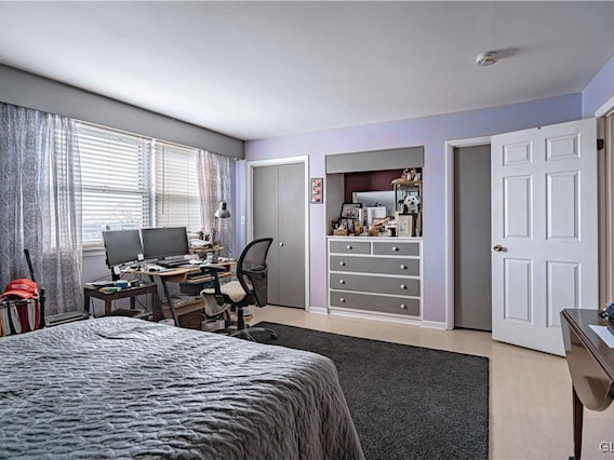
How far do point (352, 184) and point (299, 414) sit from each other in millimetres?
4011

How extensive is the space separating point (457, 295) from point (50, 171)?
163 inches

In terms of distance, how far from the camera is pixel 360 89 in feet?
10.5

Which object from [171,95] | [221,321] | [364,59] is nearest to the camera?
[364,59]

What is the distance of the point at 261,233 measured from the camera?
5175 millimetres

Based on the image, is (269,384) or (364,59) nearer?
(269,384)

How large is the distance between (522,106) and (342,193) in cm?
222

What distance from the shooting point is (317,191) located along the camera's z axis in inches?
184

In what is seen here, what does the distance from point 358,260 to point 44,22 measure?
3623mm

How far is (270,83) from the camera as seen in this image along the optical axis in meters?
3.01

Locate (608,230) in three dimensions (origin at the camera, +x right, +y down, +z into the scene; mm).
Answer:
(2432, 4, 2992)

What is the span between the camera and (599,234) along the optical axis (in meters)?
3.03

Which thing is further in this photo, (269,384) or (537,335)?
(537,335)

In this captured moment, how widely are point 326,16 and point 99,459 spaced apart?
221cm

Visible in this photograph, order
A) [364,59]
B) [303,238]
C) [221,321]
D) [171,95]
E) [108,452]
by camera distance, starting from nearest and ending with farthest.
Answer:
[108,452] → [364,59] → [171,95] → [221,321] → [303,238]

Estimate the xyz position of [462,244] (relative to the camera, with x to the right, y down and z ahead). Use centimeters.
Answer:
(171, 16, 402)

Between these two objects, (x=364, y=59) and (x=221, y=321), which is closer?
(x=364, y=59)

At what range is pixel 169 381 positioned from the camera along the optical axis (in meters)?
1.09

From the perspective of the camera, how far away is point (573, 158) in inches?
123

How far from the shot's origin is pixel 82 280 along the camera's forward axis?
3.12 meters

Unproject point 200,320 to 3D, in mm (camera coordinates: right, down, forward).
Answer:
(-1172, 990, 3855)

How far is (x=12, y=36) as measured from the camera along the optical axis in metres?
2.15

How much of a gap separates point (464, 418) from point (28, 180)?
3.46m
